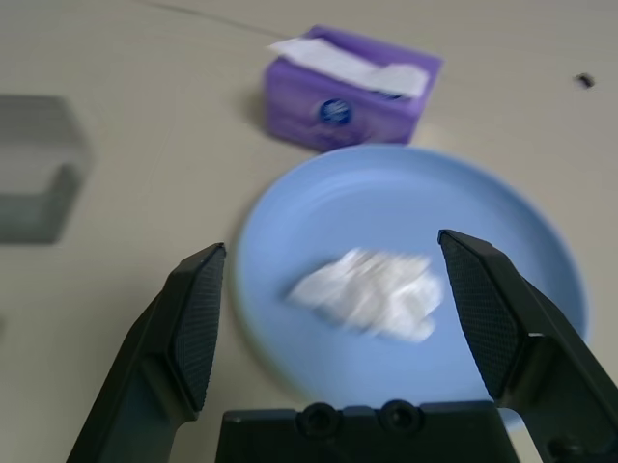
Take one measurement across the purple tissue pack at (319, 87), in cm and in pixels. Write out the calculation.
Real size ≈ 12.1 cm
Endpoints: (264, 73), (420, 115)
Apparent size = √((420 - 264)² + (115 - 73)²) = 162 px
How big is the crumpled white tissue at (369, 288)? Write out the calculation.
Real size ≈ 8.0 cm
Endpoints: (306, 276), (439, 303)
Apparent size = √((439 - 306)² + (303 - 276)²) = 136 px
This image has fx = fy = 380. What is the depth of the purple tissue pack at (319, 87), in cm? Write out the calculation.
Depth = focal length · real size / apparent size = 380 · 12.1 / 162 = 28.4 cm
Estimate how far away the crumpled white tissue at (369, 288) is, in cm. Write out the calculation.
Depth = focal length · real size / apparent size = 380 · 8.0 / 136 = 22.4 cm
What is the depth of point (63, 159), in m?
0.273
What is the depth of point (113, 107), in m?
0.316
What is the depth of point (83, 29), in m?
0.378
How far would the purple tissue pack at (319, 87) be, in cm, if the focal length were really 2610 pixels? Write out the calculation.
Depth = focal length · real size / apparent size = 2610 · 12.1 / 162 = 194.9 cm
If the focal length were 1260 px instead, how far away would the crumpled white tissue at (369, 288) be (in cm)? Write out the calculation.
Depth = focal length · real size / apparent size = 1260 · 8.0 / 136 = 74.1 cm
